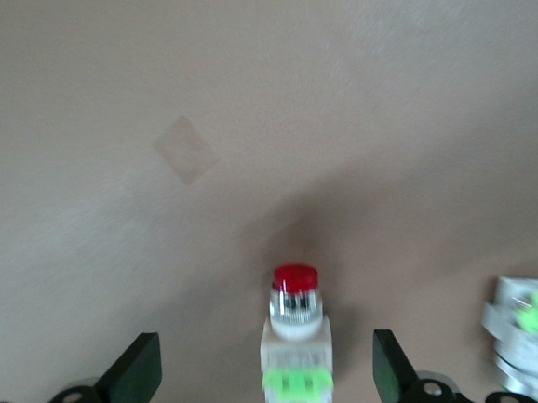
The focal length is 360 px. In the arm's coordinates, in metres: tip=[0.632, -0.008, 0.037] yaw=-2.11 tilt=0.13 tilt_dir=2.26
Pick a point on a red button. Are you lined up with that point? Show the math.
Red button: at (293, 278)
Spot straight below the gripper: (272, 321)
Offset right in the picture ≈ 0.012 m
Offset up in the picture ≈ 0.020 m
Picture right, in the arm's axes = (cos(yaw), sin(yaw)) = (cos(-2.11), sin(-2.11)) = (-0.513, -0.858)
Picture up, in the arm's axes = (-sin(yaw), cos(yaw)) = (0.858, -0.513)
Move = offset right × picture right + offset up × picture up = 0.012 × (-0.513, -0.858) + 0.020 × (0.858, -0.513) = (0.011, -0.021) m
Target = tip + move = (0.632, -0.008) + (0.011, -0.021) = (0.643, -0.029) m
Distance to move = √(0.011² + (-0.021)²) = 0.024 m
Lined up (within 0.02 m)? 0.024 ≥ 0.02, so no
